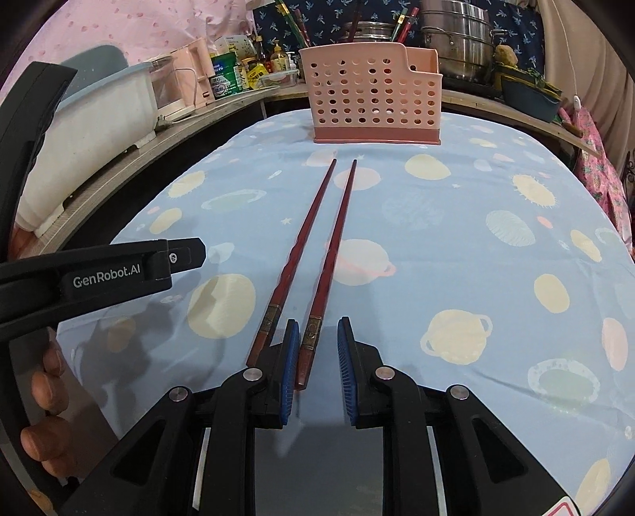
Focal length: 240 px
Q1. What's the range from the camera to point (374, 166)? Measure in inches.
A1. 9.8 inches.

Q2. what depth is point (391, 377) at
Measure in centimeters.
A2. 7.4 centimeters.

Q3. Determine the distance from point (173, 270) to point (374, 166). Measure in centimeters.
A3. 22.1 centimeters.

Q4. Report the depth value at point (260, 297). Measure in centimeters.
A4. 15.1 centimeters.

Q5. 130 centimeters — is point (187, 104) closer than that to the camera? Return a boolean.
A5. True

